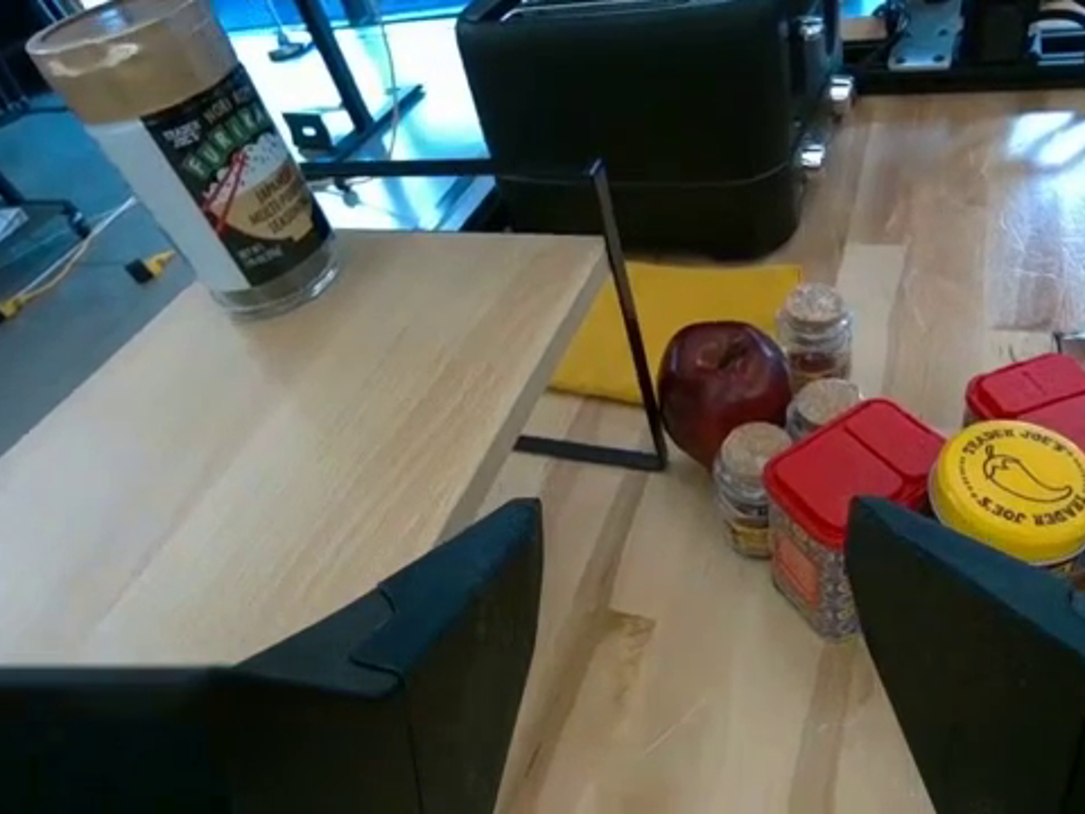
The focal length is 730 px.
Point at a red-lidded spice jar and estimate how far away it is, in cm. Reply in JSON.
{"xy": [866, 455], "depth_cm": 27.9}
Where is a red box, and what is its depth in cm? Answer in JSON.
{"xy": [1043, 392], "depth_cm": 28.2}
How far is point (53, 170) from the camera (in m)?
3.379
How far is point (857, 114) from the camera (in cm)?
62.3
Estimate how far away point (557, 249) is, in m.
0.297
